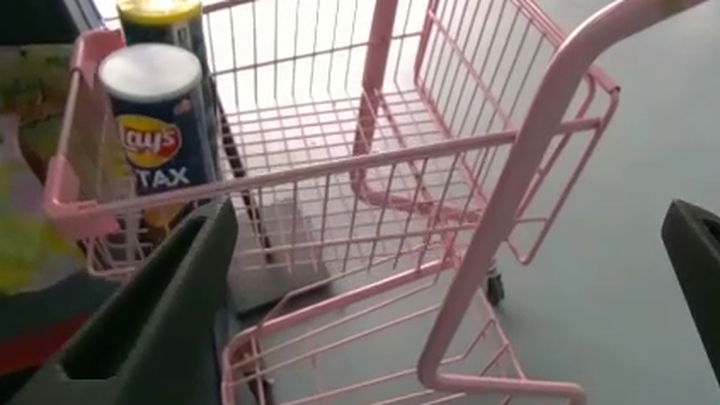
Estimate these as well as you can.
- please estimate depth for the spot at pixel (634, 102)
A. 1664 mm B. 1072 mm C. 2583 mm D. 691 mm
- A
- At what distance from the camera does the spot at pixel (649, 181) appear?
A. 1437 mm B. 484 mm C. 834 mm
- A
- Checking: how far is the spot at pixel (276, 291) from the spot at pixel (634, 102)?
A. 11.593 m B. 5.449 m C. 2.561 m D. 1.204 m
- D
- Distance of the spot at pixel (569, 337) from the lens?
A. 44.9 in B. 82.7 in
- A
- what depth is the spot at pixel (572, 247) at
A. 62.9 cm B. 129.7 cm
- B
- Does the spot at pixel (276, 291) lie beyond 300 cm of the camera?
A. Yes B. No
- B
